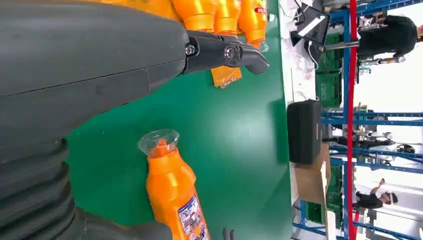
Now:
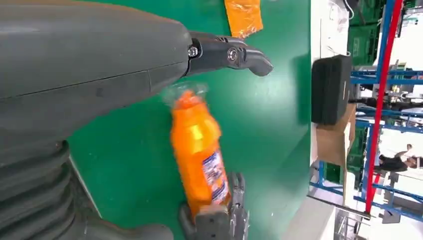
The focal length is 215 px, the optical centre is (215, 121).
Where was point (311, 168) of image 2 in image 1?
[292, 208]
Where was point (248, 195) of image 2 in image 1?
out of view
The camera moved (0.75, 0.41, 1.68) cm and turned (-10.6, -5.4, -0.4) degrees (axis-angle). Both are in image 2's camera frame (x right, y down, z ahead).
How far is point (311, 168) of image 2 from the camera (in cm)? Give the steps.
In image 1: (292, 208)
Lens distortion: small
Corrected for the turn = (292, 208) rotated by (10.6, 5.4, 0.4) degrees = (310, 167)
Disparity in x = 310 - 311 = -1 px, too small to triangulate
Estimated depth ≈ 86.5 cm
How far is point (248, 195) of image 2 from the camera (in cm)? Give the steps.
In image 1: out of view, so can't triangulate
Estimated depth ≈ 54.7 cm
